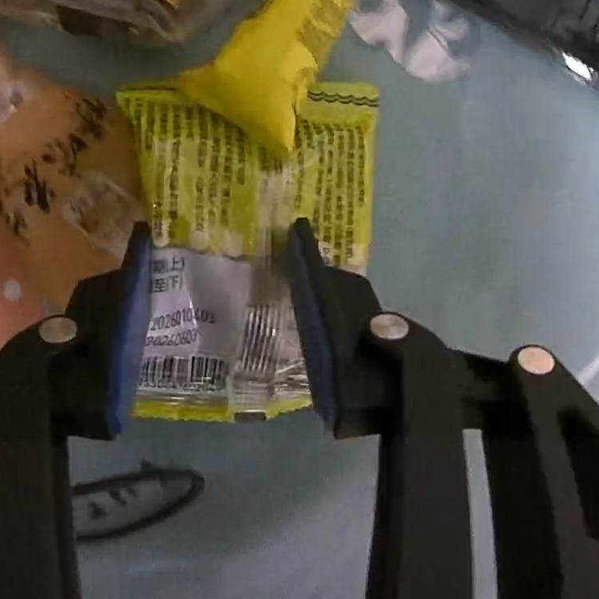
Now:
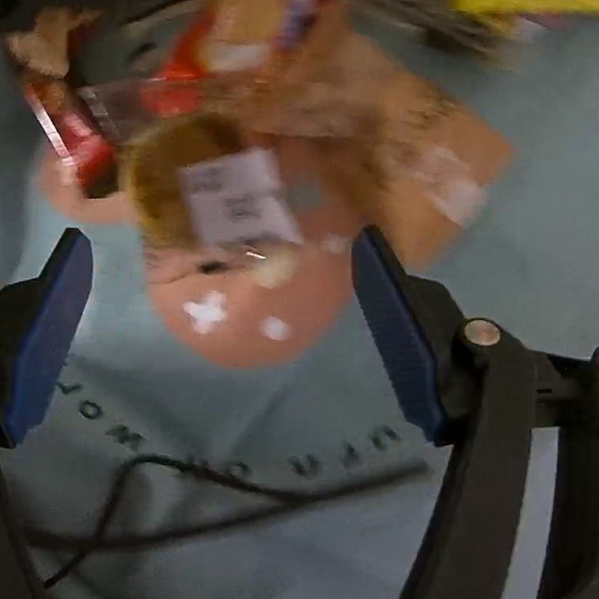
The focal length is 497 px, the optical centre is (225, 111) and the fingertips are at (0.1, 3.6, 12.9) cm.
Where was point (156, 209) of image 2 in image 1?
out of view
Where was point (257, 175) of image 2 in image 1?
out of view
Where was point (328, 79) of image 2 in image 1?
out of view
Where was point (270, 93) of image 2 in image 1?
out of view
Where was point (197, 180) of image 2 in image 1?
out of view
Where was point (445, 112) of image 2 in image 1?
[94, 130]
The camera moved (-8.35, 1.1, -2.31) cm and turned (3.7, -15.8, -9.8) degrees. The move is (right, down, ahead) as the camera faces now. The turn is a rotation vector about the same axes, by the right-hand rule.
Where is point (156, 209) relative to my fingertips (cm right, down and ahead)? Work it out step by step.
Match in image 1: out of view, so can't triangulate
Depth ≈ 17.4 cm
Right of the camera = (x - centre x) · depth / focal length = (156 - 225) · 17.4 / 497 = -2.4 cm
Down from the camera = (y - centre y) · depth / focal length = (209 - 111) · 17.4 / 497 = 3.4 cm
From the fingertips = (right, down, depth) - fingertips = (-2.4, 3.4, 17.4) - (0.1, 3.6, 12.9) = (-2.5, -0.2, 4.5) cm
If I closed now, would that point be between the fingertips? no
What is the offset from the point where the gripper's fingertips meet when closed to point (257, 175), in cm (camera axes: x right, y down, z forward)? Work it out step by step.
Match in image 1: out of view, so can't triangulate
Depth ≈ 16.6 cm
Right of the camera = (x - centre x) · depth / focal length = (257 - 225) · 16.6 / 497 = 1.1 cm
Down from the camera = (y - centre y) · depth / focal length = (175 - 111) · 16.6 / 497 = 2.1 cm
From the fingertips = (right, down, depth) - fingertips = (1.1, 2.1, 16.6) - (0.1, 3.6, 12.9) = (1.0, -1.5, 3.7) cm
If I closed now, would that point be between the fingertips? no
